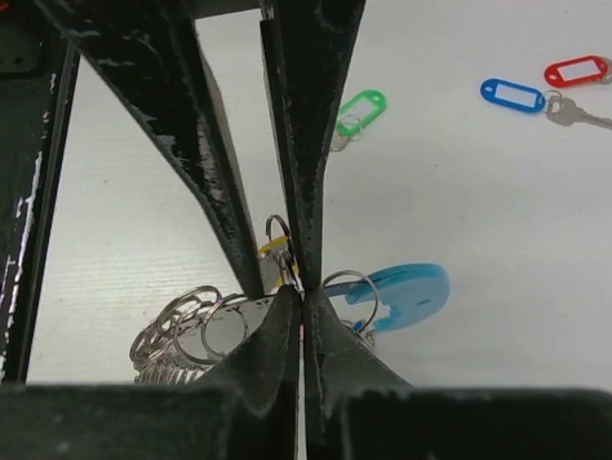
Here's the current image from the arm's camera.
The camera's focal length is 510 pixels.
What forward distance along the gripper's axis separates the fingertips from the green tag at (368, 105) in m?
That'd be 0.230 m.

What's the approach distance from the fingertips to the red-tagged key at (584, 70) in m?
Approximately 0.261 m.

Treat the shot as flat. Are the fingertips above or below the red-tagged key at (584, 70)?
In the shot, the fingertips are below the red-tagged key at (584, 70).

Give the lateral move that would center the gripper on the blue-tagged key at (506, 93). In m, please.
Looks like 0.151 m to the right.

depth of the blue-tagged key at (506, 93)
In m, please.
0.378 m from the camera.

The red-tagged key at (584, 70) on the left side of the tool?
No

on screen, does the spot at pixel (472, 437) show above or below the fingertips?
In the 2D image, the spot at pixel (472, 437) is below the fingertips.

